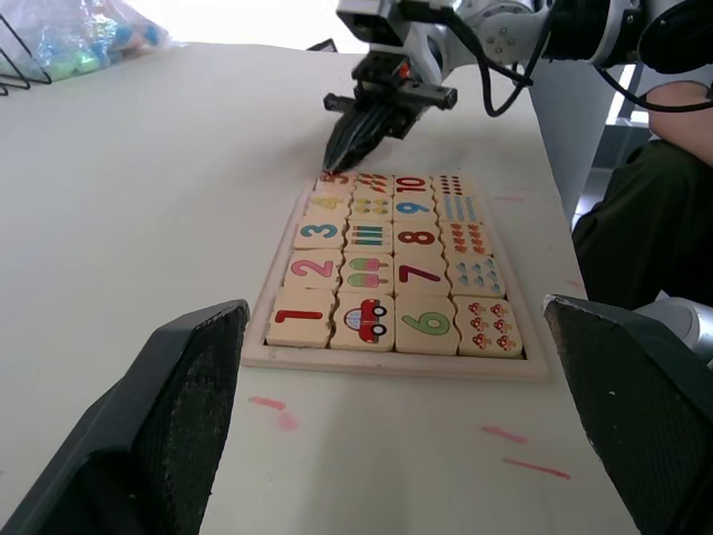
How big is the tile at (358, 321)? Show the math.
Physical span ≈ 2.7 cm
Edges: (334, 320), (393, 323)
Span in the image = √((393 - 334)² + (323 - 320)²) = 59 px
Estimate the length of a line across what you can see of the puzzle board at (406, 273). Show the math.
Physical span ≈ 13.1 cm
Edges: (271, 267), (515, 279)
Span in the image = √((515 - 271)² + (279 - 267)²) = 244 px
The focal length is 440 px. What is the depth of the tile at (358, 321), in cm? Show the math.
Depth = focal length · physical span / span in the image = 440 · 2.7 / 59 = 20.1 cm
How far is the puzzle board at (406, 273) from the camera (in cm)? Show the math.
Depth = focal length · physical span / span in the image = 440 · 13.1 / 244 = 23.6 cm
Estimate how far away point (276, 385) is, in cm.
17.5
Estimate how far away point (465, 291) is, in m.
0.220
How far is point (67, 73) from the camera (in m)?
0.545
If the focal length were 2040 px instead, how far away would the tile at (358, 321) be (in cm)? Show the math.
Depth = focal length · physical span / span in the image = 2040 · 2.7 / 59 = 93.4 cm
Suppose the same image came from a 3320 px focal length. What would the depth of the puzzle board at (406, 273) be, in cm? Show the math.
Depth = focal length · physical span / span in the image = 3320 · 13.1 / 244 = 178.2 cm
